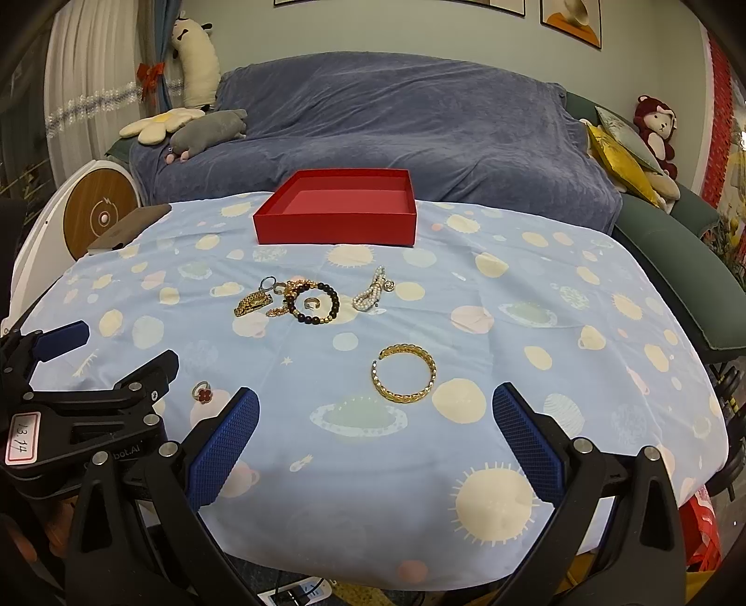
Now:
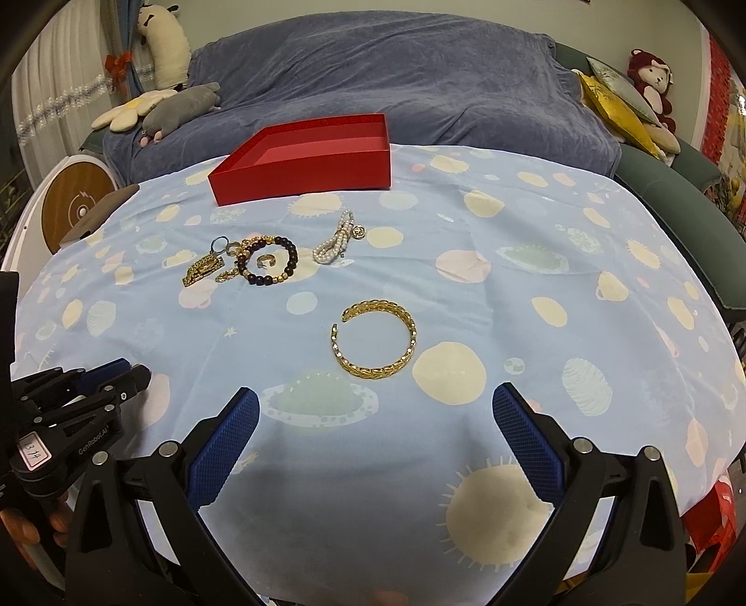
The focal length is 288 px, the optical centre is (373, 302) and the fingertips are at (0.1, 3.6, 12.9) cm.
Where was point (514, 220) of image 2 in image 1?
[515, 280]
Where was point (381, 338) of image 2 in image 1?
[409, 372]
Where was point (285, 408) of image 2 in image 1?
[335, 421]
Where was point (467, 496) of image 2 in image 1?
[471, 489]
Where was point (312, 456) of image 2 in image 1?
[355, 458]
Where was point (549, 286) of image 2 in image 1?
[539, 337]
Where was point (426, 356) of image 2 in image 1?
[443, 388]
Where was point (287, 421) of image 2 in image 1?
[337, 432]
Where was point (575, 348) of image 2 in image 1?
[556, 386]
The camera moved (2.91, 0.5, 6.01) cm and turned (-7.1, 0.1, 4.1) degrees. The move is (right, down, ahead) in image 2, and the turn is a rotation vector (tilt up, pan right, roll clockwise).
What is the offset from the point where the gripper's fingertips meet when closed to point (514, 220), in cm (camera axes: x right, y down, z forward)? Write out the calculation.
Match in image 1: (515, 280)
Lens distortion: too large to triangulate
Depth: about 27.7 cm
Right of the camera: about 15.4 cm
Down from the camera: about -9.0 cm
Offset = (right, down, depth) - fingertips = (15.4, -9.0, 27.7) - (0.1, 3.6, 12.9) = (15.3, -12.6, 14.8) cm
Between the fingers? no
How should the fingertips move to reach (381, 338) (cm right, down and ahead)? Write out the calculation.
Match in image 1: (409, 372)
Lens distortion: too large to triangulate
Depth: about 19.3 cm
Right of the camera = (x - centre x) * depth / focal length = (381 - 373) * 19.3 / 288 = 0.5 cm
Down from the camera = (y - centre y) * depth / focal length = (338 - 302) * 19.3 / 288 = 2.4 cm
Offset = (right, down, depth) - fingertips = (0.5, 2.4, 19.3) - (0.1, 3.6, 12.9) = (0.4, -1.2, 6.4) cm
Between the fingers? no
